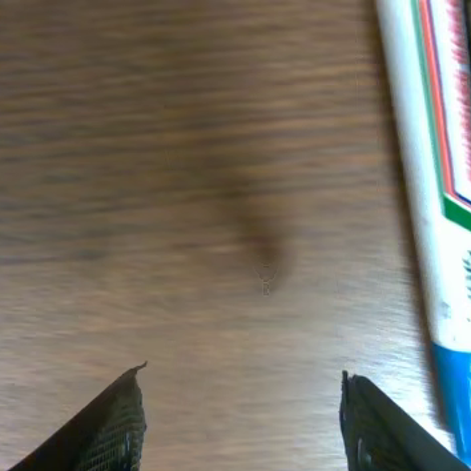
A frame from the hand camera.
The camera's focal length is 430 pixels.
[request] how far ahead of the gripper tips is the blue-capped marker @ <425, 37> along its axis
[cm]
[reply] About 4.2 centimeters.
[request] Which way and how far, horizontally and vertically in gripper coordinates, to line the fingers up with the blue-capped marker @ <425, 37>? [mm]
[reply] The alignment correction needed for the blue-capped marker @ <425, 37> in the end effector's frame is 43 millimeters to the right and 72 millimeters up.
